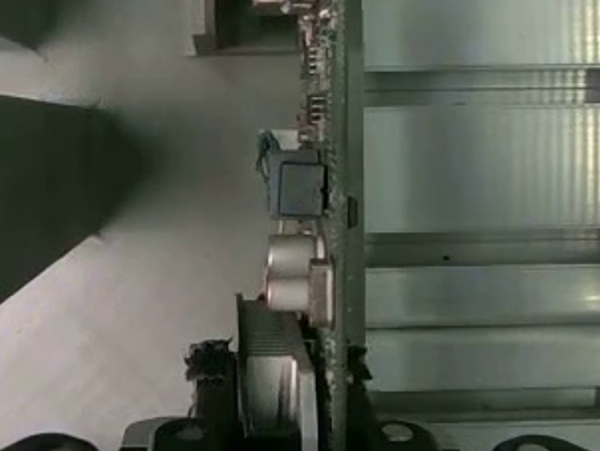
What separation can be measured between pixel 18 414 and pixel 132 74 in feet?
0.285

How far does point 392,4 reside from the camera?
189mm

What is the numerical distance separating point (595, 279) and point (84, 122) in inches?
5.09

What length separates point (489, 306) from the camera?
0.660 ft

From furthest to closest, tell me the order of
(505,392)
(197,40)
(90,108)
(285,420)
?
(505,392), (90,108), (197,40), (285,420)

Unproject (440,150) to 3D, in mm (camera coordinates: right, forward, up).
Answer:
(34, 195, 19)

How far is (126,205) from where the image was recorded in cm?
18.6

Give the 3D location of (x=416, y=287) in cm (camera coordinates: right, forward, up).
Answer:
(2.8, 19.9, -1.5)

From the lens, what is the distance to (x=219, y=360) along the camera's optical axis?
0.458 feet

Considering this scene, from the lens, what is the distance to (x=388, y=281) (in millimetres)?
199

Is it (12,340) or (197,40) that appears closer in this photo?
(197,40)

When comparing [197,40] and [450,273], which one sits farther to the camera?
[450,273]

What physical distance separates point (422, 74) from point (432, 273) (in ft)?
0.161

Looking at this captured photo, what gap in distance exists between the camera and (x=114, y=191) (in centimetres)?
18.5

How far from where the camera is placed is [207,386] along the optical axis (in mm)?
130

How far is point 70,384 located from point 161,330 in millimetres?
26

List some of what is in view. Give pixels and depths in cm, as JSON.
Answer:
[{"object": "finned heat sink", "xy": [277, 366], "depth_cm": 12.6}, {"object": "graphics card", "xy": [332, 157], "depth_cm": 12.7}]

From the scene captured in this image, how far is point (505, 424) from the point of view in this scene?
8.09 inches
